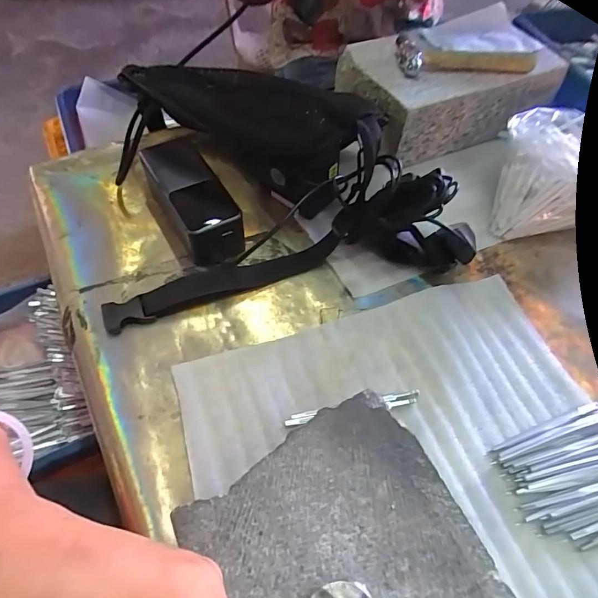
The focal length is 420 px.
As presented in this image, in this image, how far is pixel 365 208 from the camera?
0.398m

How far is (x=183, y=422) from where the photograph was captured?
0.322m

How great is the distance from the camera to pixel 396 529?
23.1 cm

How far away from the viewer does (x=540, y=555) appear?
273 millimetres

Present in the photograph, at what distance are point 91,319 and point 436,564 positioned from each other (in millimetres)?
317

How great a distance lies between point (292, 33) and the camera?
761 millimetres

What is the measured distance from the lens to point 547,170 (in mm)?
413

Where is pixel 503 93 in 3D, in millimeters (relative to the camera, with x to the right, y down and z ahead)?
(234, -235, 482)

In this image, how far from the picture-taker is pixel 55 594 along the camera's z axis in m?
0.116

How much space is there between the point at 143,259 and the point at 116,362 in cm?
11.2

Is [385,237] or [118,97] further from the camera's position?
[118,97]

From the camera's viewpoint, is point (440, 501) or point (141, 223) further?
point (141, 223)

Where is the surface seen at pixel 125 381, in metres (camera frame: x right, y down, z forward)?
(-0.137, 0.065, 0.333)

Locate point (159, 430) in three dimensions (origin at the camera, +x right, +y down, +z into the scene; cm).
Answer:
(-10.5, 9.9, 31.6)

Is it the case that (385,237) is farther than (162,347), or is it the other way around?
(385,237)

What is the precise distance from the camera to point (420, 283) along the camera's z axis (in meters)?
0.410

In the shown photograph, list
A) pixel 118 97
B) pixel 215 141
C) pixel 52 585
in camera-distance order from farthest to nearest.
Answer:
pixel 118 97
pixel 215 141
pixel 52 585

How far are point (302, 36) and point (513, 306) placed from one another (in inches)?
23.96

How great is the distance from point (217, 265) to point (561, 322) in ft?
1.076

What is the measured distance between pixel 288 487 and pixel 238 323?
164 mm

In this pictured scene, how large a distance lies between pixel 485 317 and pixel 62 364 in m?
0.534

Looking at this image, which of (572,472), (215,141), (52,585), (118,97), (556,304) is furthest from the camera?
(118,97)

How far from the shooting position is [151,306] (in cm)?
36.6
